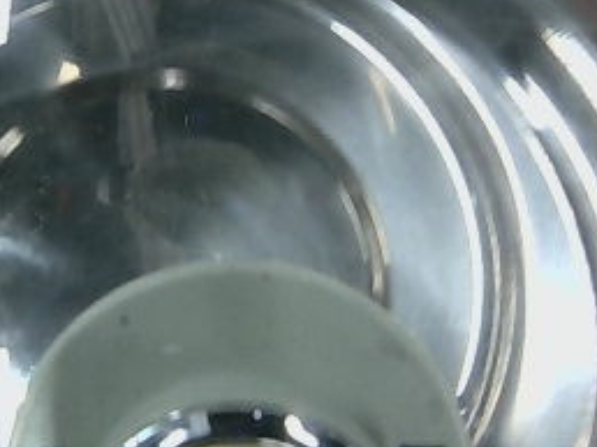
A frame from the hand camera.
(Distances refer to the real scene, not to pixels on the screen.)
<question>Quick check: how far is the point at (295,179) from the point at (170,179)?</question>
<answer>1.3 inches</answer>
<question>Find the distance between the point at (170,179) and the camera.</question>
<answer>11.3 inches</answer>
<question>I'm checking: the point at (461,110) further than 20 inches from the camera?</question>
<answer>Nope</answer>
